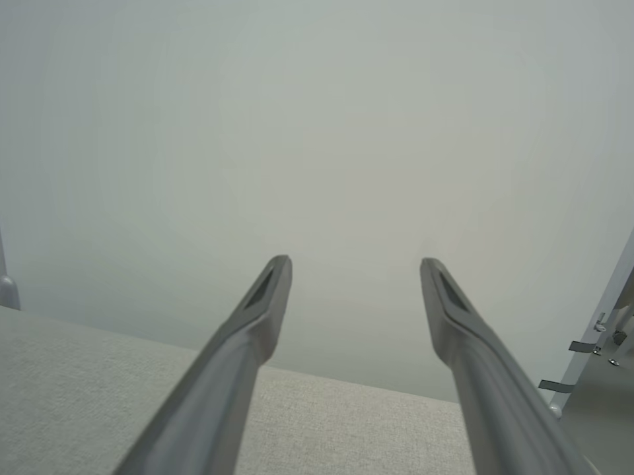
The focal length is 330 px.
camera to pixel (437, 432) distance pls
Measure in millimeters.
Approximately 355 mm.
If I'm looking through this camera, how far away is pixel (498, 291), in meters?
I'd say 0.541 m.
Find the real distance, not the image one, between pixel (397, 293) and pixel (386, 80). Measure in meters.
They're about 0.356 m apart.
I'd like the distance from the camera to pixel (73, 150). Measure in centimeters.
62.3 cm, roughly.
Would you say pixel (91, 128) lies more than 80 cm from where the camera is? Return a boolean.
False
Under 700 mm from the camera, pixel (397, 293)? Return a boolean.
True
